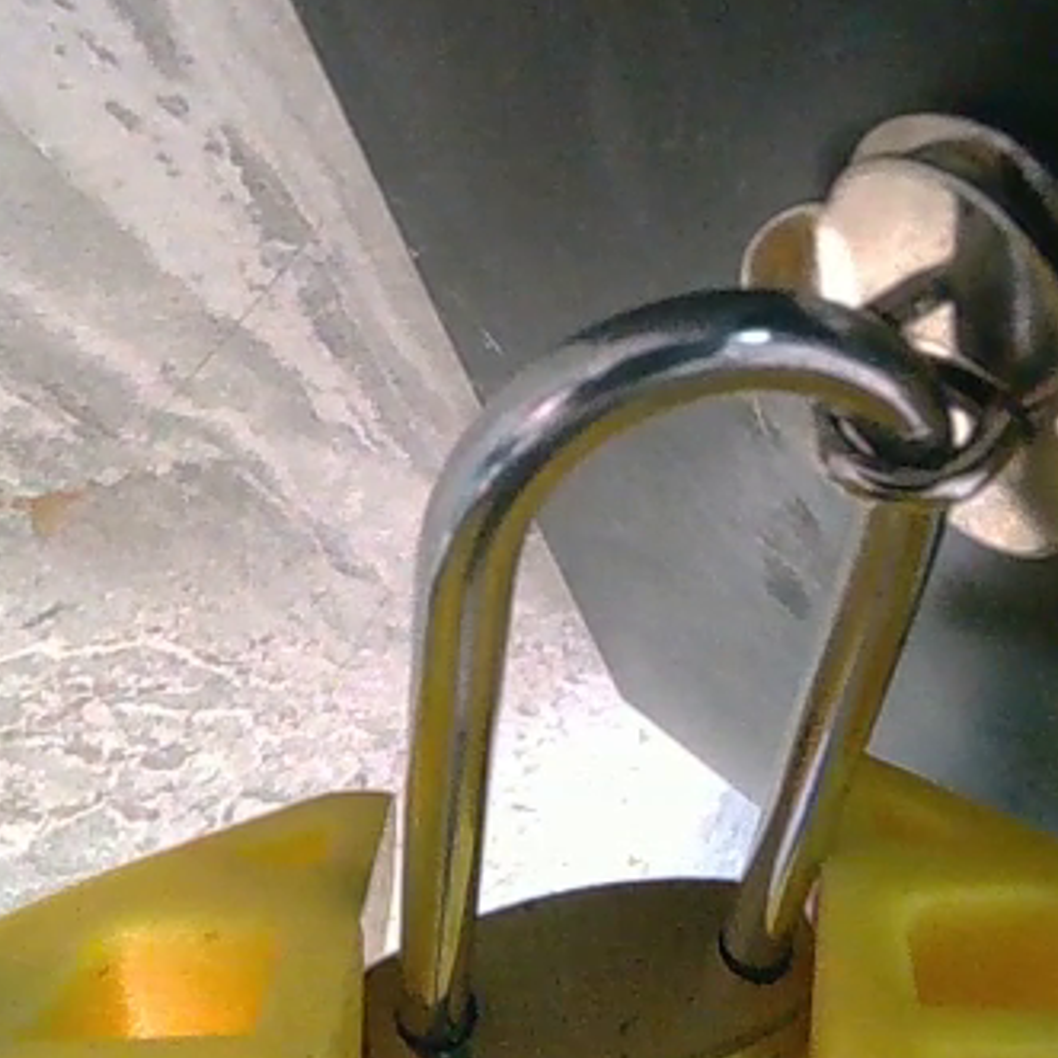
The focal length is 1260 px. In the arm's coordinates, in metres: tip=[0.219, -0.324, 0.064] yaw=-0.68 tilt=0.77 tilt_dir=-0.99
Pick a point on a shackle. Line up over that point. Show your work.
Shackle: at (474, 532)
Where the gripper would land: (231, 510)
Offset right in the picture ≈ -0.010 m, after correcting for the viewing angle (in raw pixels, the point is right of the landing spot)
Offset up in the picture ≈ 0.043 m
Picture right, in the arm's axes = (cos(yaw), sin(yaw)) = (cos(-0.68), sin(-0.68)) = (0.778, -0.629)
Picture up, in the arm's axes = (-sin(yaw), cos(yaw)) = (0.629, 0.778)
Move = offset right * picture right + offset up * picture up = -0.010 * (0.778, -0.629) + 0.043 * (0.629, 0.778) = (0.019, 0.040) m
New position = tip + move = (0.219, -0.324) + (0.019, 0.040) = (0.238, -0.284) m
Distance to move = sqrt(0.019^2 + 0.040^2) = 0.044 m
Already lined up (within 0.02 m)? 0.044 >= 0.02, so no
